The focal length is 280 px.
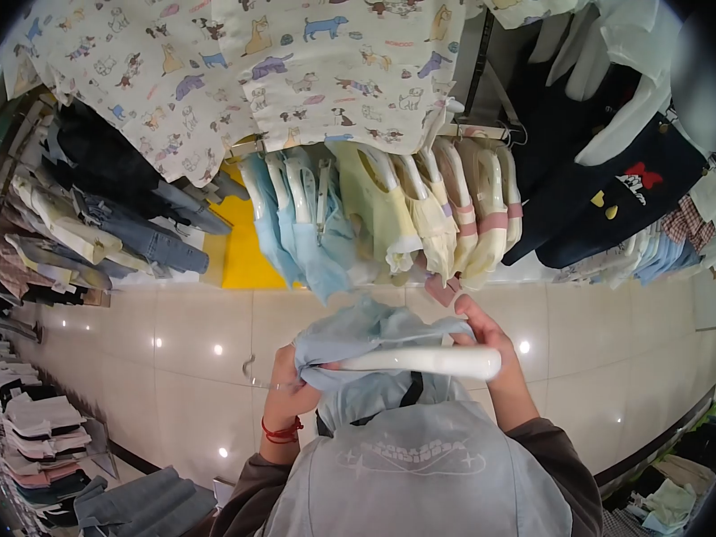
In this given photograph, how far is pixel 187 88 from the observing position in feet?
0.608

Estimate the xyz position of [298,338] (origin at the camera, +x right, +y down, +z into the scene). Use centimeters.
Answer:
(-5.5, 6.5, 24.6)

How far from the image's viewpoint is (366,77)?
0.194 metres

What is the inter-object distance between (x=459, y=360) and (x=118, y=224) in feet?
2.166

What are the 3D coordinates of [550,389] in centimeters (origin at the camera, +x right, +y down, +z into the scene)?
(110.0, 66.5, 116.1)

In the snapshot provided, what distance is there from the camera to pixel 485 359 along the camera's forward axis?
26.4cm

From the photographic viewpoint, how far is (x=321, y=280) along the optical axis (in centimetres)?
59.1

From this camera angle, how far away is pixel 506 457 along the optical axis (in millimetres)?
189

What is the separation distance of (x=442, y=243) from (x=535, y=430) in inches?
14.10

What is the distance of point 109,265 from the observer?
827 mm

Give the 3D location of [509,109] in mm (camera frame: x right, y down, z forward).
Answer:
(284, -299, 393)

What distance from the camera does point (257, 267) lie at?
1.361 metres

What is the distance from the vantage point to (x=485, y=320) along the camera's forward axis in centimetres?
30.6

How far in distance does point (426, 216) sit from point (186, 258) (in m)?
0.585

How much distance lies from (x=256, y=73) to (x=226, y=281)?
1.349 metres

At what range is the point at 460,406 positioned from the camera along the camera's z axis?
0.954 feet

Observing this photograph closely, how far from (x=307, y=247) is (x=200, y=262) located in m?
0.365
